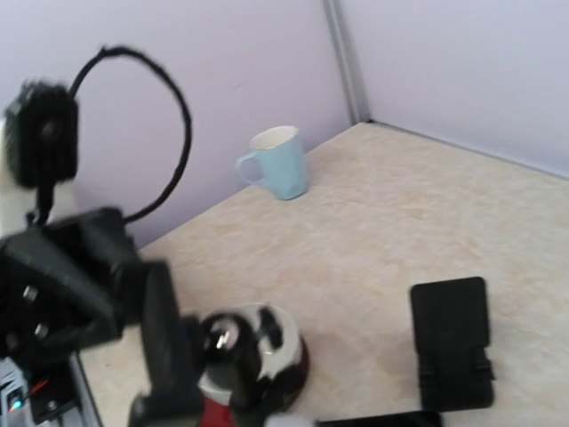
Measured from the camera, the black folding phone stand at pixel (451, 325) is 38.0cm away.
The physical width of the black folding phone stand at pixel (451, 325) comes out to 6.5cm.
